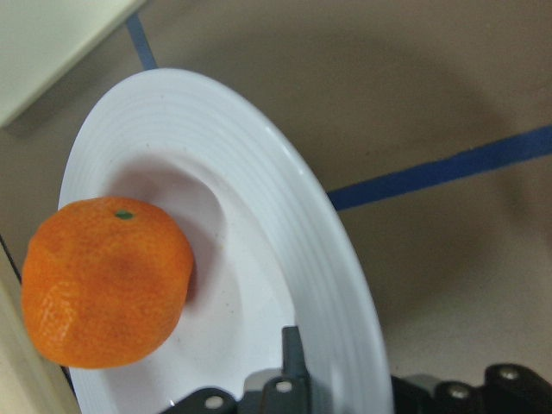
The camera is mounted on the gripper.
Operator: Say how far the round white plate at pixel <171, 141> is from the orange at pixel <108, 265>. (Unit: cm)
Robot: About 5.6 cm, straight-line.
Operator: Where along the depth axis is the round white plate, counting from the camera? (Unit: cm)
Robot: That's 14.7 cm.
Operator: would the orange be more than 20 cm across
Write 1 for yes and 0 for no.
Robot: 0
